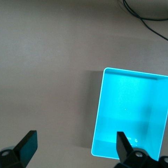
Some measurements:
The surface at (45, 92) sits 56.4 centimeters from the camera.
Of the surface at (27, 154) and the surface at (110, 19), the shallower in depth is the surface at (27, 154).
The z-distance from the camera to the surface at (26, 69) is 56.0 centimeters.
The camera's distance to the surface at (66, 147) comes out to 57.8 centimeters.
